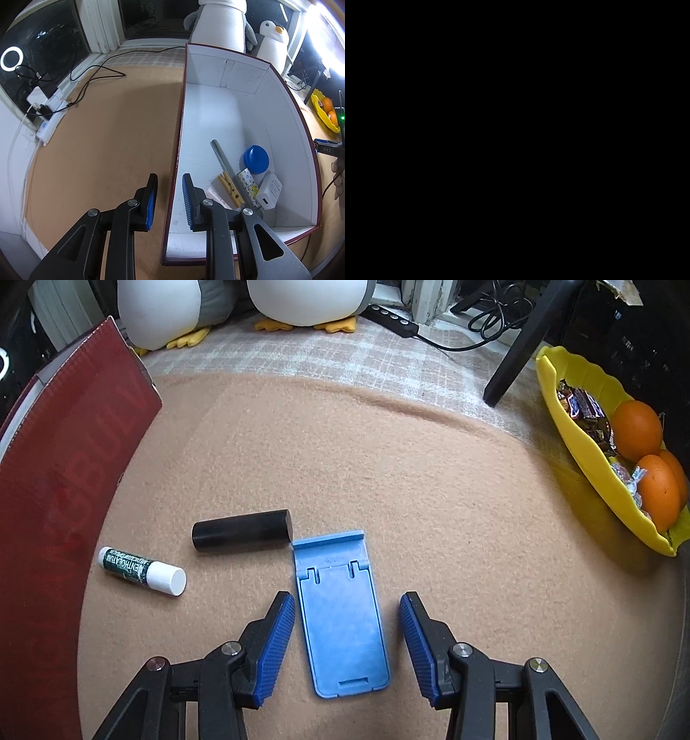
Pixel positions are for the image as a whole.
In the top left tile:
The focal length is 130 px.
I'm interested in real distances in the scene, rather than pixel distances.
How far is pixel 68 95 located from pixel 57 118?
0.100 m

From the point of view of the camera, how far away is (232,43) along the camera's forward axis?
0.249 metres

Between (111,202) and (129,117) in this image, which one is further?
(129,117)

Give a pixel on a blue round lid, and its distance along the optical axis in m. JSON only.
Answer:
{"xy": [256, 159], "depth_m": 0.184}

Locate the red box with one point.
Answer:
[181, 121]

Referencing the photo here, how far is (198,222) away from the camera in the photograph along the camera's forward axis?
0.217 feet

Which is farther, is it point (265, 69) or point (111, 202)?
point (265, 69)

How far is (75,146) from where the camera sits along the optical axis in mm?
217

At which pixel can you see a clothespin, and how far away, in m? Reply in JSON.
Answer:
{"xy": [230, 190], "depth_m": 0.172}

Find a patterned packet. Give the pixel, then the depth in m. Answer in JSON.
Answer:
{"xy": [247, 185], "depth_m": 0.169}

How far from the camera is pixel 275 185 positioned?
0.146 m

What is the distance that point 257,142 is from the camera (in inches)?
8.32

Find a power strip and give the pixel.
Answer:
(49, 125)

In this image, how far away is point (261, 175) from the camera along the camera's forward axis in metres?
0.183

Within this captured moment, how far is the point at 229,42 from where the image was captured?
24.8 centimetres

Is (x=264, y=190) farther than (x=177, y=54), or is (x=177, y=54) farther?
(x=177, y=54)

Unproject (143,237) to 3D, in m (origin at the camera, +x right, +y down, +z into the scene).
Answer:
(-0.038, 0.133, 0.150)

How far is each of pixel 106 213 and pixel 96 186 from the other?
0.454 feet

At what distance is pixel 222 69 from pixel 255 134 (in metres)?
0.152

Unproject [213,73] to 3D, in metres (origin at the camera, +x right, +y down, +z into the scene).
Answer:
(0.094, -0.152, 0.249)

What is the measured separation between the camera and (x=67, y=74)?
309mm

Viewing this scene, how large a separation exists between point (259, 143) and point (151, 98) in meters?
0.235

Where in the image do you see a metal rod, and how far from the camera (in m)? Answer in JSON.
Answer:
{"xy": [228, 170], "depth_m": 0.190}
